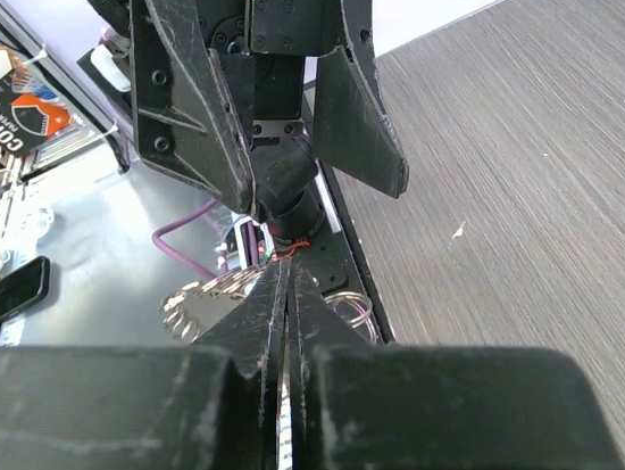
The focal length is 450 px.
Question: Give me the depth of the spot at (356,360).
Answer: 4.0 centimetres

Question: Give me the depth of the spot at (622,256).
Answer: 39.7 centimetres

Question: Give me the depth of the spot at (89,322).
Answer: 56.5 centimetres

